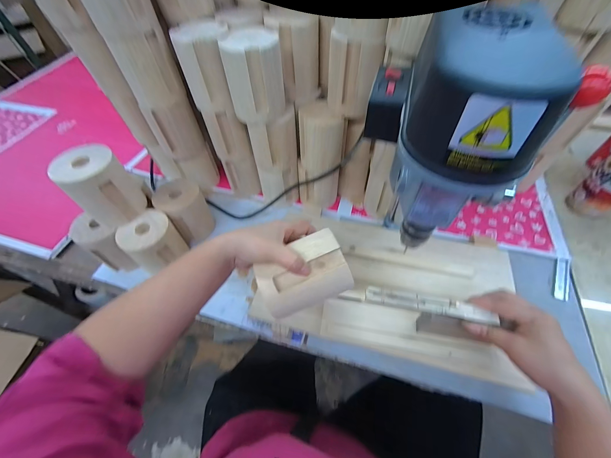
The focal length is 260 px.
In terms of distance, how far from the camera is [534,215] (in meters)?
0.519

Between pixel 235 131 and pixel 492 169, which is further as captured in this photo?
pixel 235 131

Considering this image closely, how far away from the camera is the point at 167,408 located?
3.070 ft

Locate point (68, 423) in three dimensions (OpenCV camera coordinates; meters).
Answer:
(-0.163, 0.133, 0.181)

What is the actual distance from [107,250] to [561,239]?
79.0cm

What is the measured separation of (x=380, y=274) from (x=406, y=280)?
0.042 m

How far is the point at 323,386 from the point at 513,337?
2.693 feet

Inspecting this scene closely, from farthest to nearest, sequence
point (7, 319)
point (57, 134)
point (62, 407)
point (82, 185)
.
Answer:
1. point (7, 319)
2. point (57, 134)
3. point (82, 185)
4. point (62, 407)

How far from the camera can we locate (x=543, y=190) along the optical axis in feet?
1.818

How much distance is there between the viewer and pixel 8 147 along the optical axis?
0.755 meters

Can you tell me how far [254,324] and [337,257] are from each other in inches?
8.18

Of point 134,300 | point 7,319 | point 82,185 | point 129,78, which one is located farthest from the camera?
point 7,319

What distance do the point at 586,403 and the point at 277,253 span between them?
30.7 cm

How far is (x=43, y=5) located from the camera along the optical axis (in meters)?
0.376

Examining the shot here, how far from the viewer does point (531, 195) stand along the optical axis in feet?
1.800

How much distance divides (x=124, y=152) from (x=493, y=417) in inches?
54.72

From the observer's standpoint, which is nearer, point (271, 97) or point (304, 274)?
point (304, 274)

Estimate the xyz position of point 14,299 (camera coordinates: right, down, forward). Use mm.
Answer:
(-1194, 289, 1080)

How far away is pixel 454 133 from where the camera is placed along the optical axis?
0.165 meters

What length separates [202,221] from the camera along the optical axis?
0.486 m

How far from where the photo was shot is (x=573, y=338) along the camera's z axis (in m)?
0.390

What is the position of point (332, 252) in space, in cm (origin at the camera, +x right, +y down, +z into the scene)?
(3.0, 2.6, 29.5)
